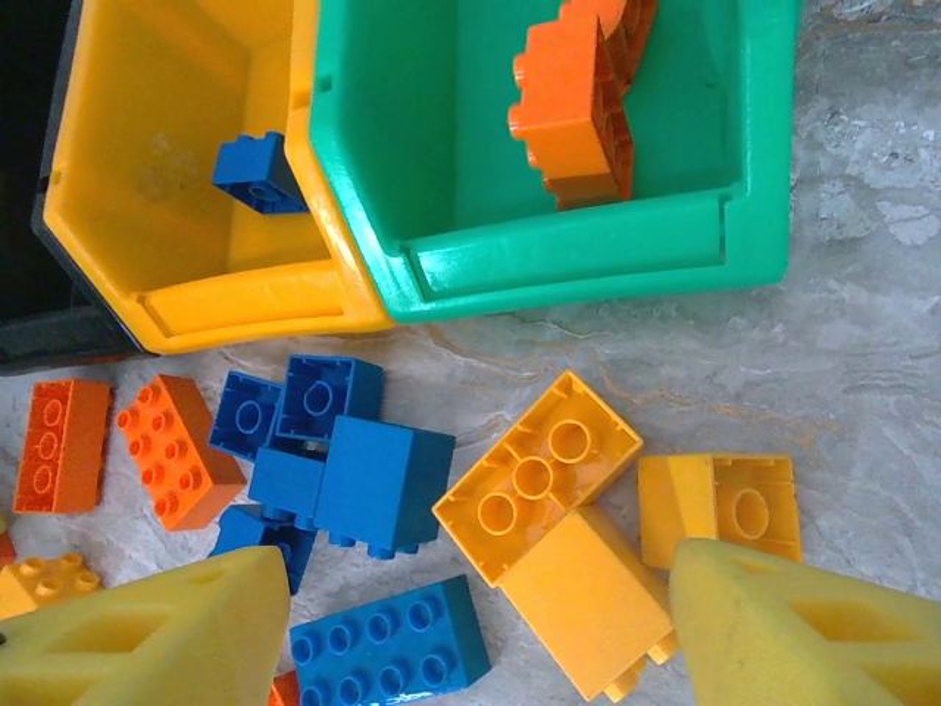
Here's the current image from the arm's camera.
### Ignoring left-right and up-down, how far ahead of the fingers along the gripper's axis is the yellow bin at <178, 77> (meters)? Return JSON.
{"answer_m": 0.216}

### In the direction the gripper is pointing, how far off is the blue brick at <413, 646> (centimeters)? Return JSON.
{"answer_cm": 5.6}

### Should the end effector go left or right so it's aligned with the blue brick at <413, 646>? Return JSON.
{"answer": "left"}

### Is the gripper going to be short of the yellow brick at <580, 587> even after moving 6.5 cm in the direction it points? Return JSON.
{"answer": false}

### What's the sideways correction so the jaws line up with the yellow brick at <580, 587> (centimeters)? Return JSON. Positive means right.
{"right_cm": 2.8}

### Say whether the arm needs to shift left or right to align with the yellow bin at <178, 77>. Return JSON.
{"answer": "left"}

